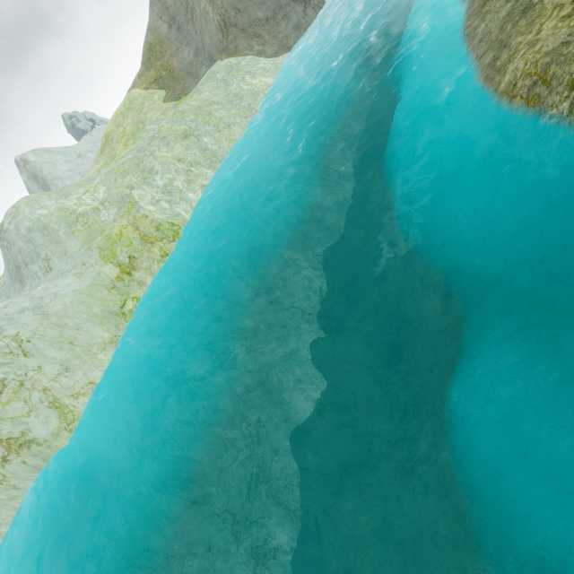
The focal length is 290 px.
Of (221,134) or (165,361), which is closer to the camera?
(165,361)

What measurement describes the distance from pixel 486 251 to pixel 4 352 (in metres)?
23.4

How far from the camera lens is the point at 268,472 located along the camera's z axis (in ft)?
43.5

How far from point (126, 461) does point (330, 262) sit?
52.2 feet

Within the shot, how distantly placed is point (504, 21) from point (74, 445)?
82.0ft

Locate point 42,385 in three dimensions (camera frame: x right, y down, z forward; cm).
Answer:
(-1355, 544, 1591)

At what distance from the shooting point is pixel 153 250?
1903cm

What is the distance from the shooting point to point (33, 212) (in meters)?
21.6

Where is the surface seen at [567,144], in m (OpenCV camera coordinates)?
(6.63, -3.36, 6.79)

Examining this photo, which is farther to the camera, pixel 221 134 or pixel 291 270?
pixel 221 134

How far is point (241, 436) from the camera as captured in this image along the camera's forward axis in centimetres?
1463

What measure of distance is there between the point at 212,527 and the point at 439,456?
11.1 m

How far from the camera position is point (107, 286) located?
18.3 m

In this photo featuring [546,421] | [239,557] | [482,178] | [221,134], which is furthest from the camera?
[221,134]

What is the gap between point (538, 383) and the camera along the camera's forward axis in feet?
20.6

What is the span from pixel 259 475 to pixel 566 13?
18.7 metres

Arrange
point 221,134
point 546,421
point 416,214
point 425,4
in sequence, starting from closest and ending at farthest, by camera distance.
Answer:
point 546,421
point 416,214
point 425,4
point 221,134

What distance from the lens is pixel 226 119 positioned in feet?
73.8

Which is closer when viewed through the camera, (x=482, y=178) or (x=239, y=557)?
(x=482, y=178)

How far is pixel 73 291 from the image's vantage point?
696 inches

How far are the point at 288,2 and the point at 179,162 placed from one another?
18.4 meters

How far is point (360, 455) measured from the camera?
12805mm

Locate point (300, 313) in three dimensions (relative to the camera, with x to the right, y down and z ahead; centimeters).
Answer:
(85, 163, 1764)
